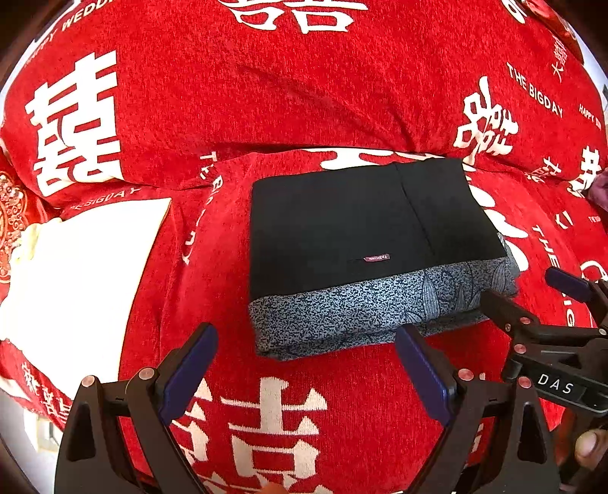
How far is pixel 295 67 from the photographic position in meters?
0.257

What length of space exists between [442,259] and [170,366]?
207 millimetres

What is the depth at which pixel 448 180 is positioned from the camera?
0.231 meters

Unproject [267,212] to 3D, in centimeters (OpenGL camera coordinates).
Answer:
(-3.9, 4.6, -23.0)

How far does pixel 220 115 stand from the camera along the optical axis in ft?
1.018

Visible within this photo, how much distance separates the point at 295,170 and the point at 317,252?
0.725 feet

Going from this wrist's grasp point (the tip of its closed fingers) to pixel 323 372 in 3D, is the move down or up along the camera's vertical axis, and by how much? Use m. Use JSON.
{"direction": "down", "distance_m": 0.067}

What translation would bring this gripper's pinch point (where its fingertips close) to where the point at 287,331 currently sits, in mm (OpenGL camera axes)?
(-13, -16, -25)

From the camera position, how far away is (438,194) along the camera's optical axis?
8.77 inches

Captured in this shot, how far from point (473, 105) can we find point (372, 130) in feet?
0.729

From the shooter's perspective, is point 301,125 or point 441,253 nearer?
point 441,253

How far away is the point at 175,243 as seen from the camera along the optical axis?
1.012ft

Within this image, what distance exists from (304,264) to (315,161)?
0.825ft

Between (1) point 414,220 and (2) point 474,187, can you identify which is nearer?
(1) point 414,220

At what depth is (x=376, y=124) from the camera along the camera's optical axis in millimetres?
330

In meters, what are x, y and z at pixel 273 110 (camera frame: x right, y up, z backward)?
(-0.051, 0.234, -0.313)

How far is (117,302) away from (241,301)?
0.190 m

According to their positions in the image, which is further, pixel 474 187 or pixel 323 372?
pixel 474 187

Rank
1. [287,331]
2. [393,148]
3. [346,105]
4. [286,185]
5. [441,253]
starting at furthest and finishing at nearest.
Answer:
[393,148], [346,105], [286,185], [441,253], [287,331]

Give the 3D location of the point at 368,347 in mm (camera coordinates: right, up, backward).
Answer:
(58, -82, -203)

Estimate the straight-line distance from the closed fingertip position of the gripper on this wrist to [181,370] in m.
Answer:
0.075

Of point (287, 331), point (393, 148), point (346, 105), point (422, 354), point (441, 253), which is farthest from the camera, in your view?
point (393, 148)

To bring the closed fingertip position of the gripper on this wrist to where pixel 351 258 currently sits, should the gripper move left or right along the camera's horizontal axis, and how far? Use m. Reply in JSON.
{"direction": "right", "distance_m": 0.037}

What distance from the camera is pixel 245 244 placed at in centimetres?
28.2

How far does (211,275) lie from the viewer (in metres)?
0.265

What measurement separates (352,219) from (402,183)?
0.081 meters

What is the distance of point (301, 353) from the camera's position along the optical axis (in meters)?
0.186
